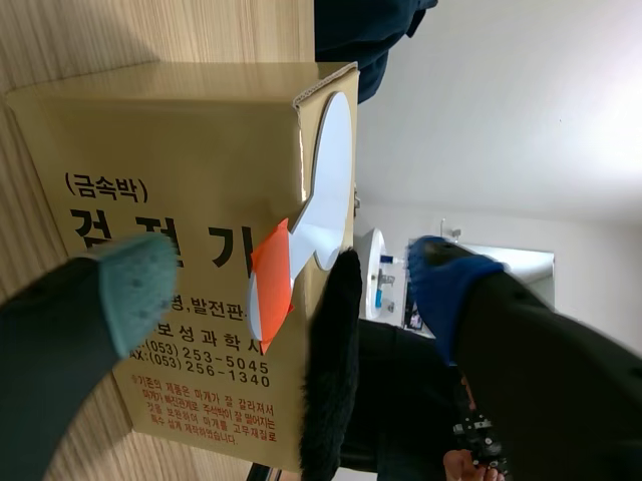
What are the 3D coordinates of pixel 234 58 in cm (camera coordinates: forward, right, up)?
(29.2, -7.0, 13.5)

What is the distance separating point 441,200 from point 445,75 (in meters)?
1.102

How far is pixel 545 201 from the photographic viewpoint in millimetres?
2123

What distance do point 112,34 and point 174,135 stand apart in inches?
4.03

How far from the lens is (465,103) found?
1.483 m

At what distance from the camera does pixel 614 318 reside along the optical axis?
2.175 metres

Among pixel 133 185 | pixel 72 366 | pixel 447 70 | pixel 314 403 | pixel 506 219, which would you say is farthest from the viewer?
pixel 506 219

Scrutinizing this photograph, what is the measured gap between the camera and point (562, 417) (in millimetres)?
68

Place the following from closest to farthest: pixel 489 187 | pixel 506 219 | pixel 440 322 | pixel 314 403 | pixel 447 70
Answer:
pixel 440 322
pixel 314 403
pixel 447 70
pixel 489 187
pixel 506 219

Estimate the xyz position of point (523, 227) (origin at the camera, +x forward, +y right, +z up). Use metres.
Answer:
(2.378, 1.196, 0.064)

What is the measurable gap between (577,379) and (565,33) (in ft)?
4.481

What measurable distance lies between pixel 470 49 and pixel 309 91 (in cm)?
131.9

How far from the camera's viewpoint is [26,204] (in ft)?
0.477

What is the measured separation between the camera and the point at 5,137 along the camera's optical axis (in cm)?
13.4

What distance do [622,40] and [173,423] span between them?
4.715ft

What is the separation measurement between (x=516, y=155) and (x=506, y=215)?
2.392 feet

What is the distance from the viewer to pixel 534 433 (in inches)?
2.90

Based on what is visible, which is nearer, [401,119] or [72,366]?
[72,366]

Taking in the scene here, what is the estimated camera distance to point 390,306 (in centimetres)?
252.9

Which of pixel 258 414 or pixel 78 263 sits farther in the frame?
pixel 258 414

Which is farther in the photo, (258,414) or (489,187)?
(489,187)

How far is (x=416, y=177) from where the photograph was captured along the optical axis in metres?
2.137

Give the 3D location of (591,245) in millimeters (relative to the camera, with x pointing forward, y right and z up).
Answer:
(2266, 1546, -39)
